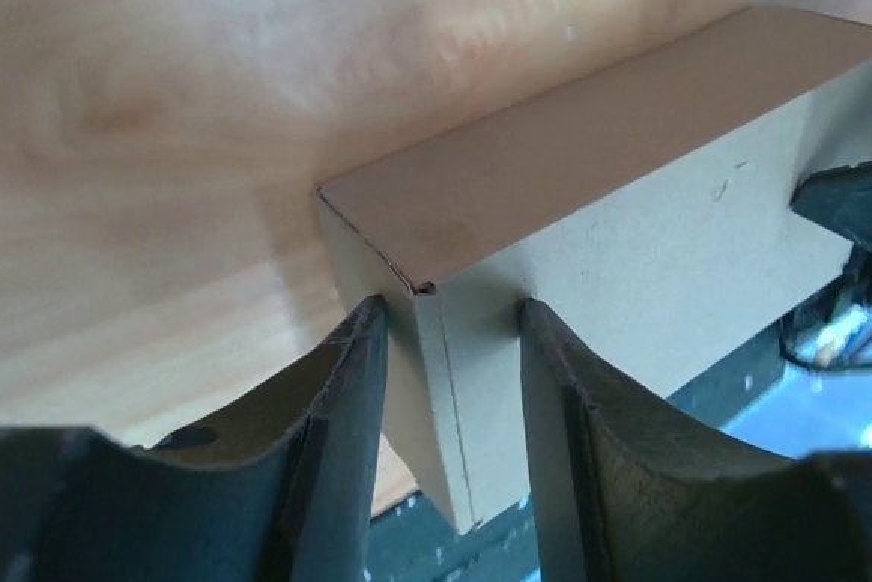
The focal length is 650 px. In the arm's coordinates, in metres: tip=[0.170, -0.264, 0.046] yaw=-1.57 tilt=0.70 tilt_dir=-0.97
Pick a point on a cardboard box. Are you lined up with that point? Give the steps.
Cardboard box: at (596, 203)
Where the gripper would land, going straight down: (453, 309)
Error right in the image ≈ 0.032 m
Error up in the image ≈ 0.023 m
Image right, in the arm's axes = (cos(yaw), sin(yaw)) = (cos(-1.57), sin(-1.57)) = (0.001, -1.000)
Image up, in the arm's axes = (-sin(yaw), cos(yaw)) = (1.000, 0.001)
Move = error right × image right + error up × image up = 0.032 × (0.001, -1.000) + 0.023 × (1.000, 0.001) = (0.023, -0.032) m
Target = tip + move = (0.170, -0.264) + (0.023, -0.032) = (0.193, -0.296) m
Distance to move = √(0.023² + (-0.032)²) = 0.039 m
Lined up (within 0.02 m)? 0.039 ≥ 0.02, so no
